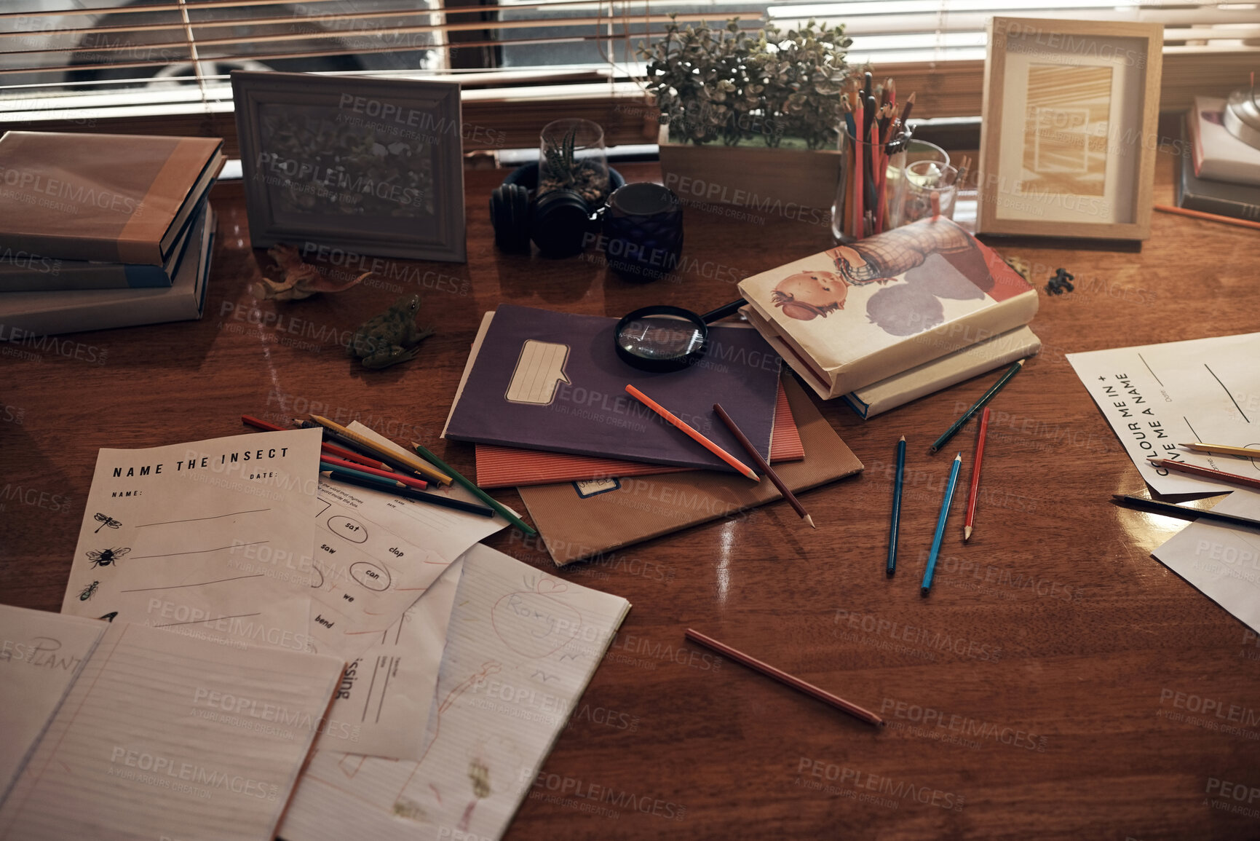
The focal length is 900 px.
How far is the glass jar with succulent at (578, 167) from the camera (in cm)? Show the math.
Edges: (592, 121), (592, 206)
Real span across the view ≈ 12.4 cm
Span in the image = 206 - 121 = 85 px
Depth = focal length · real span / span in the image = 900 · 12.4 / 85 = 131.3 cm
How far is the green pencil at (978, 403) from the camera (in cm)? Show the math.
Edges: (931, 452), (1022, 361)
Real span across the view ≈ 15.2 cm
Span in the image = √((1022 - 931)² + (452 - 361)²) = 129 px
Depth = focal length · real span / span in the image = 900 · 15.2 / 129 = 106.0 cm
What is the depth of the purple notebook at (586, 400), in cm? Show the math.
Edges: (466, 375), (777, 402)
Real span across the view ≈ 36.3 cm
Span in the image = √((777 - 466)² + (402 - 375)²) = 312 px
Depth = focal length · real span / span in the image = 900 · 36.3 / 312 = 104.7 cm
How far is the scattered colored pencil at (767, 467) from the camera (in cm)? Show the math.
Edges: (714, 404), (814, 527)
Real span across the view ≈ 16.9 cm
Span in the image = √((814 - 714)² + (527 - 404)²) = 159 px
Depth = focal length · real span / span in the image = 900 · 16.9 / 159 = 95.7 cm
